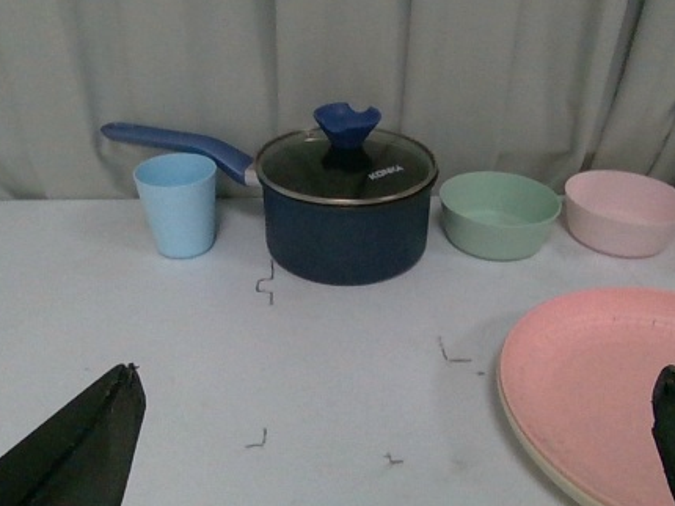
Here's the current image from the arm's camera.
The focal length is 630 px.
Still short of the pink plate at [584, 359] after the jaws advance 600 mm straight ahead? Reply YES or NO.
NO.
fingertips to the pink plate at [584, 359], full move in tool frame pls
188 mm to the right, 249 mm down, 290 mm forward.
